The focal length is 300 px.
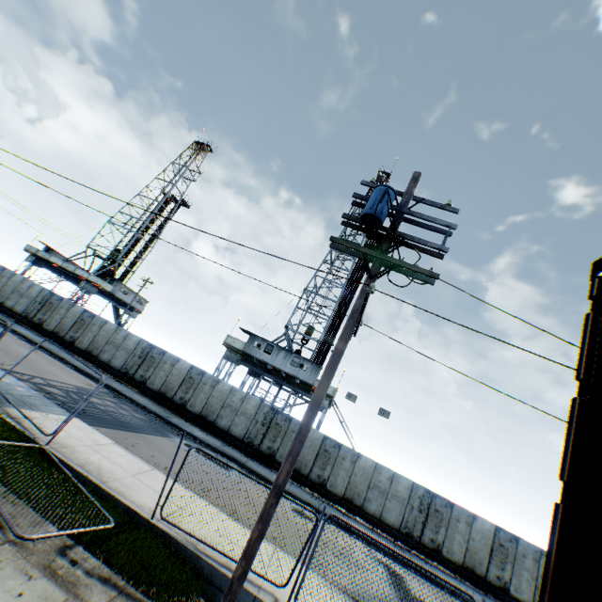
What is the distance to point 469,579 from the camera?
663 inches

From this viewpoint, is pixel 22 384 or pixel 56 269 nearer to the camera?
pixel 22 384

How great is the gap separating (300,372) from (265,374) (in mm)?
3513

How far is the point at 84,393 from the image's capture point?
51.7 feet

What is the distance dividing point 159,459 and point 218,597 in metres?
6.65

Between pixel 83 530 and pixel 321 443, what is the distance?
16.0 m

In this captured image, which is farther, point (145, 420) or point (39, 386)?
point (145, 420)

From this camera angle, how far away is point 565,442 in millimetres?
2039

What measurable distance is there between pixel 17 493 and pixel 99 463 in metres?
2.82

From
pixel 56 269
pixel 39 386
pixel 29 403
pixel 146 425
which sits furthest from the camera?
pixel 56 269

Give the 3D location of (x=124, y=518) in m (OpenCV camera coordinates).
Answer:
(-4.17, 5.15, 7.11)

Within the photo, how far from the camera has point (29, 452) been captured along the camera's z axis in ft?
25.6

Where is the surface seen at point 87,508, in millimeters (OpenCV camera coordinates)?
(-4796, 4648, 6746)

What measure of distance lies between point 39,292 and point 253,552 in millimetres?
31391

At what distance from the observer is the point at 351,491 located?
1892cm

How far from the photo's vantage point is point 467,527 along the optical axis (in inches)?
701

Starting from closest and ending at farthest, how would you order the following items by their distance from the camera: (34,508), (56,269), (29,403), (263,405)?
(34,508) → (29,403) → (263,405) → (56,269)

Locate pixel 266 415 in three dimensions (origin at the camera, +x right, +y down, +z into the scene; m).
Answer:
(-2.40, 7.99, 21.03)

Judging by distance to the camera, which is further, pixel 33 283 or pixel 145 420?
pixel 33 283

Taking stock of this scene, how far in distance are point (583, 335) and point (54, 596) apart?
7408mm

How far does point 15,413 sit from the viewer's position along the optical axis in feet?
30.7

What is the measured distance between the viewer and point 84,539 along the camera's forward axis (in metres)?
5.91

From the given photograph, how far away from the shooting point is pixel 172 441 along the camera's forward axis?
1541 centimetres
